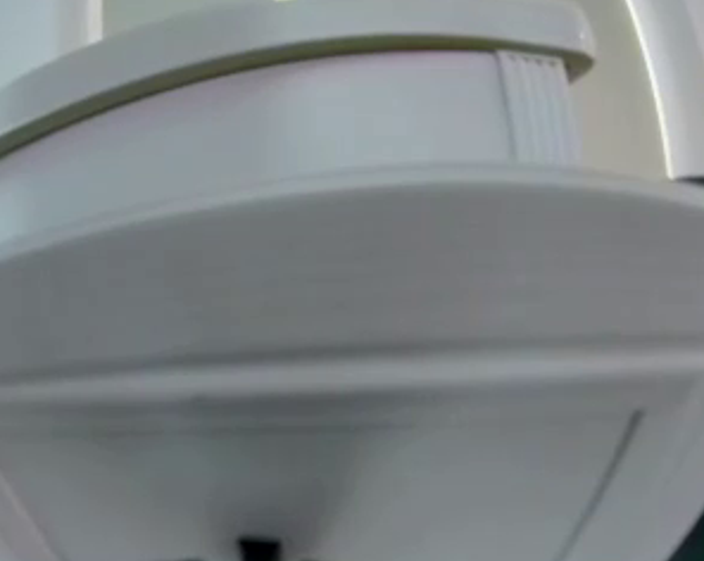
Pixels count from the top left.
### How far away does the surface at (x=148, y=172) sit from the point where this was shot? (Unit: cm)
~23 centimetres.

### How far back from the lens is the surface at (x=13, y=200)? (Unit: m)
~0.22 metres.

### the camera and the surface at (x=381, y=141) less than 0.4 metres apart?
Yes.

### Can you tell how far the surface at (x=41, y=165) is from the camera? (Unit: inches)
~9 inches.

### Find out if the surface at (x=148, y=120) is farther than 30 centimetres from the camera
No.

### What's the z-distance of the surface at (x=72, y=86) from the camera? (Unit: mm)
~208 millimetres.

